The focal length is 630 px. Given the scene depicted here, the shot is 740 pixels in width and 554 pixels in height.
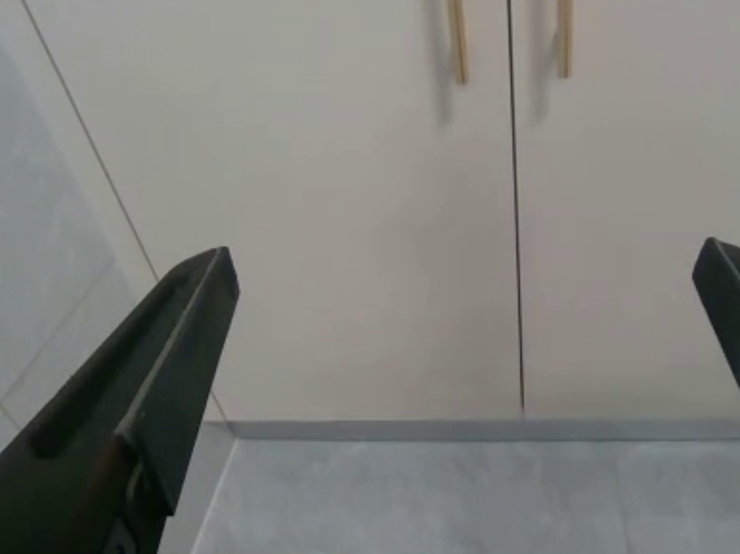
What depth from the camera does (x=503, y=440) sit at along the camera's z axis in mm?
888

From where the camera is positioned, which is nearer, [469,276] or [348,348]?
[469,276]

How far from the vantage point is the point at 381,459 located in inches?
35.65

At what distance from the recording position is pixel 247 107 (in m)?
0.577

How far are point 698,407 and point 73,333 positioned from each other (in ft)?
2.391

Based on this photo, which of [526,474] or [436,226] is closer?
[436,226]

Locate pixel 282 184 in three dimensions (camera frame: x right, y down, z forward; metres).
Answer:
(-0.086, -0.091, 0.623)

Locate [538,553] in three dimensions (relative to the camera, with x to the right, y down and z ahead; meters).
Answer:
(0.211, 0.347, 0.748)

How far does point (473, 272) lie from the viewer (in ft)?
2.157

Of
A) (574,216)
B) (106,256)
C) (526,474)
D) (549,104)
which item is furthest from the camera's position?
(526,474)

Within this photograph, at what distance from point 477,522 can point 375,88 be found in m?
0.567

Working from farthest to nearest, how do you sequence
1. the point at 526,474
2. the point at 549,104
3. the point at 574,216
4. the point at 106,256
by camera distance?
the point at 526,474 > the point at 106,256 > the point at 574,216 > the point at 549,104

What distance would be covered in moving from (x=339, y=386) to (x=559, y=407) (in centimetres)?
28.4

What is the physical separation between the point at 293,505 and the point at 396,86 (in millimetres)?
604

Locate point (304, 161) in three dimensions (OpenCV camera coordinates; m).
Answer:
(-0.062, -0.111, 0.603)

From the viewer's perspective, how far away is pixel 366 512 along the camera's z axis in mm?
840

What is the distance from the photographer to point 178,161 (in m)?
0.622

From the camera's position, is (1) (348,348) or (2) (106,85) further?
(1) (348,348)

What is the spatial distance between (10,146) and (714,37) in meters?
0.612

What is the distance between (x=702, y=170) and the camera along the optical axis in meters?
0.548

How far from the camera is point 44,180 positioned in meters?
0.614

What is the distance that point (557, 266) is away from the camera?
637mm

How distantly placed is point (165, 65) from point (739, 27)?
1.586ft
